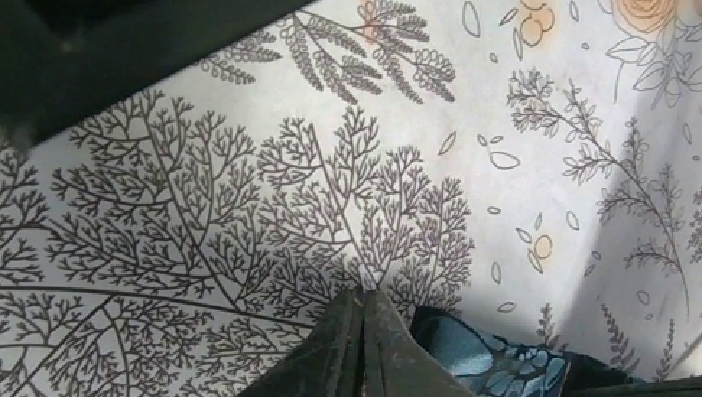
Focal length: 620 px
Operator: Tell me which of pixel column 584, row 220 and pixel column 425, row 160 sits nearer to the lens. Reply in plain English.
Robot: Of pixel column 584, row 220 and pixel column 425, row 160, nearest the camera position is pixel column 425, row 160.
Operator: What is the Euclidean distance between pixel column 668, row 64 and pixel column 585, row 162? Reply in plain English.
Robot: The estimated distance from pixel column 585, row 162 to pixel column 668, row 64 is 4.9 centimeters.
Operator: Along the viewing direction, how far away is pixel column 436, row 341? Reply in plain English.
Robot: Along the camera's viewing axis, pixel column 436, row 341 is 15.4 centimeters out.
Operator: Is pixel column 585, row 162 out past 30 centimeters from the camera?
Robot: no
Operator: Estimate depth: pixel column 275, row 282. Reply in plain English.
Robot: In camera coordinates, pixel column 275, row 282 has a depth of 14.1 centimeters.
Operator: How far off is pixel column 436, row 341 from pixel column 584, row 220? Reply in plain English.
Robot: The Euclidean distance from pixel column 584, row 220 to pixel column 436, row 341 measures 7.1 centimeters.
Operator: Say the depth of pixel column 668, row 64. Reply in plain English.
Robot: The distance from the camera to pixel column 668, row 64 is 20.2 centimeters.
